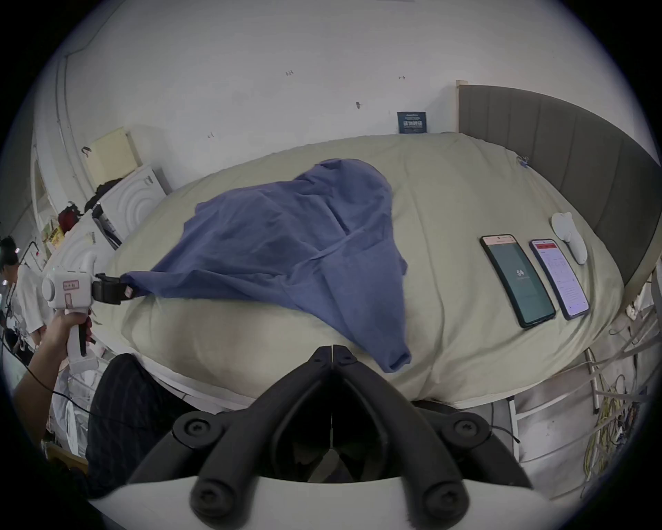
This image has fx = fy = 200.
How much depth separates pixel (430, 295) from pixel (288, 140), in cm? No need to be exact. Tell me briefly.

Depth difference is 81 cm.

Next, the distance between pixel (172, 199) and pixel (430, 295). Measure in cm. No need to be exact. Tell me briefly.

It's about 137 cm.

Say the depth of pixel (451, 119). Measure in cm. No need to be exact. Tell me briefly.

Depth: 81 cm.

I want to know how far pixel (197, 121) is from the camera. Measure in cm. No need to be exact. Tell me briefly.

I'd say 89 cm.

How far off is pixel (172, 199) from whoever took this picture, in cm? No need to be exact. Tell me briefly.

The depth is 91 cm.

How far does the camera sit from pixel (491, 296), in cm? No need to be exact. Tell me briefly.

About 20 cm from the camera.

